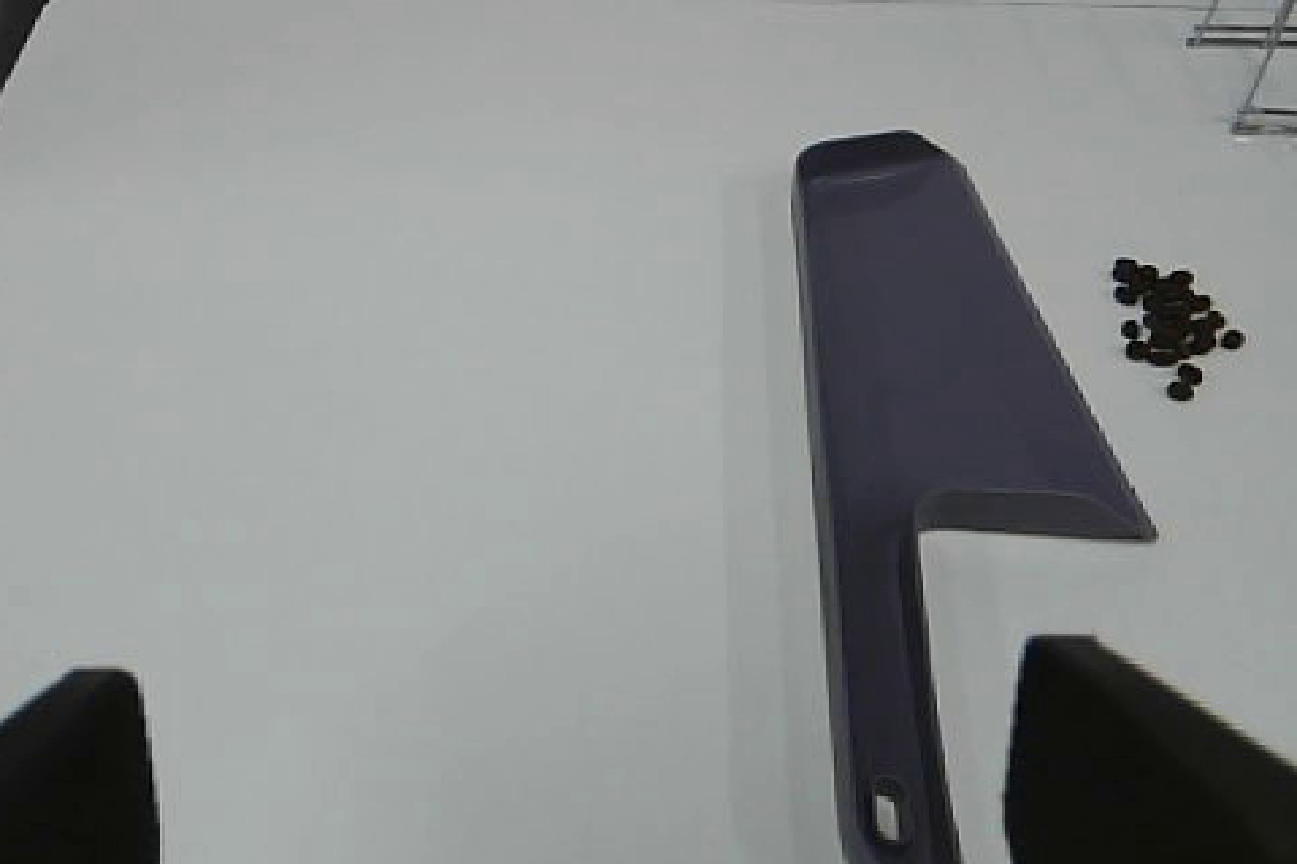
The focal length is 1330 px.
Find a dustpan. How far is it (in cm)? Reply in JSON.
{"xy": [943, 375], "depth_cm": 46.8}
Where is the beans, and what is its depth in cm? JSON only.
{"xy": [1173, 323], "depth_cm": 49.0}
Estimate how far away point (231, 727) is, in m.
0.378
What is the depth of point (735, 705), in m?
0.387
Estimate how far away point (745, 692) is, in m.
0.389
